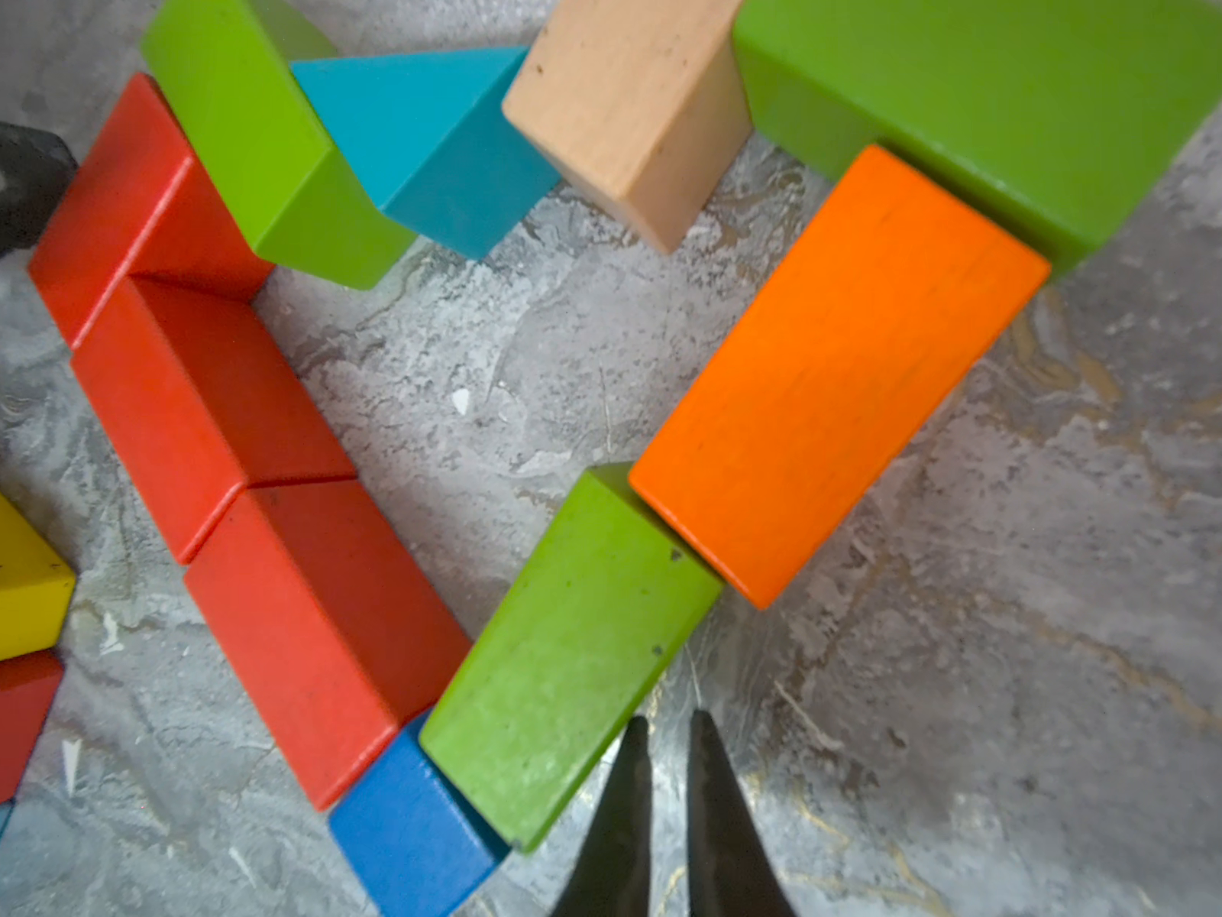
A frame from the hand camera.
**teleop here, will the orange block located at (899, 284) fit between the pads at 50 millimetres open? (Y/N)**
Y.

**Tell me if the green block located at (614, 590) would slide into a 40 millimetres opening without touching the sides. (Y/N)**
Y.

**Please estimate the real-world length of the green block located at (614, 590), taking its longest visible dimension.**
Around 61 millimetres.

